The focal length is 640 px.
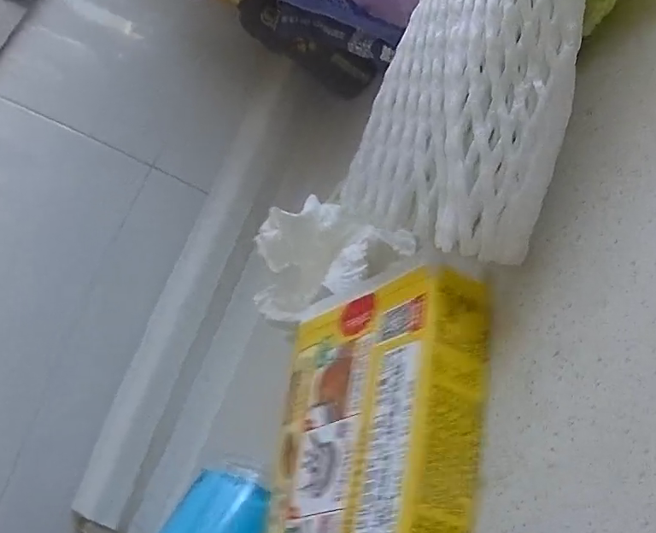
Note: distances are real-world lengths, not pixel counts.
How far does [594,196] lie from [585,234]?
0.016 meters

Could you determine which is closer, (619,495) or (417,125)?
(619,495)

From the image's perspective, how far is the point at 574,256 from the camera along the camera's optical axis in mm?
207

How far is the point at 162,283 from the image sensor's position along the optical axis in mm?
455

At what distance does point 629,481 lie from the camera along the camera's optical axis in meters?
0.145

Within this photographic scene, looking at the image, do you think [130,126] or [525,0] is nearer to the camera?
[525,0]

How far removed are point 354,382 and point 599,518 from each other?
0.110 meters

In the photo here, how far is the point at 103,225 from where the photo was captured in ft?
1.448

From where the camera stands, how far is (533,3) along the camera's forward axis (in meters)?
0.207

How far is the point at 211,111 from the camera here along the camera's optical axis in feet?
1.620

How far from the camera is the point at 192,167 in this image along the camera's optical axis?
0.480 meters

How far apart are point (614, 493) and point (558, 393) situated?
0.134 ft

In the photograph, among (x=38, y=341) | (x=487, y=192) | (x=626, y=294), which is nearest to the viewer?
(x=626, y=294)

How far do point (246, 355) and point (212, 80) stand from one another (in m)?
0.225

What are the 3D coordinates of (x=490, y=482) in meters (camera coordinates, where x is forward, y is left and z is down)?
(0.187, -0.052, 0.064)

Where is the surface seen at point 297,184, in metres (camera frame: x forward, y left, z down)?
(0.495, 0.022, -0.064)

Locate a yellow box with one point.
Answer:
[393, 470]

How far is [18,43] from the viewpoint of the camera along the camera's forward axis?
0.431 m
